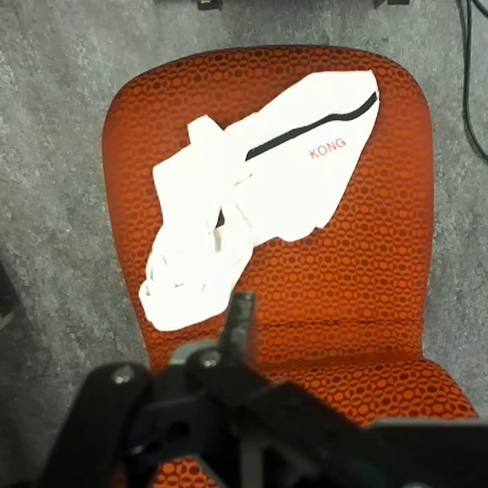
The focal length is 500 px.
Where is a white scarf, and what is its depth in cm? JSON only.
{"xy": [270, 186], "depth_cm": 73.9}
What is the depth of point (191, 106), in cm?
72.0
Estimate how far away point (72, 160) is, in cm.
124.2
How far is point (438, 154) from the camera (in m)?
1.22
